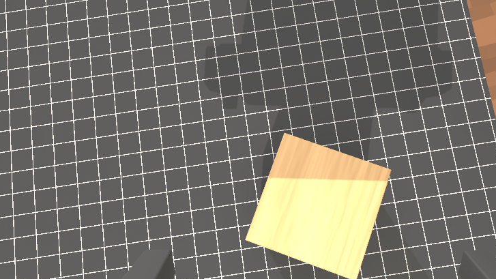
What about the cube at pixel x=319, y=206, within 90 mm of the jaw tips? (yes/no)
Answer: yes
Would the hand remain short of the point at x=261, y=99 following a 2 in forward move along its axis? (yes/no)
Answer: yes
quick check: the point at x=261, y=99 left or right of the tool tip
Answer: left
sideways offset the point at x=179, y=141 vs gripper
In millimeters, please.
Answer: left: 73 mm
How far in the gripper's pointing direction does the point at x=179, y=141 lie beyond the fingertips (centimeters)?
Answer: 10.1 cm
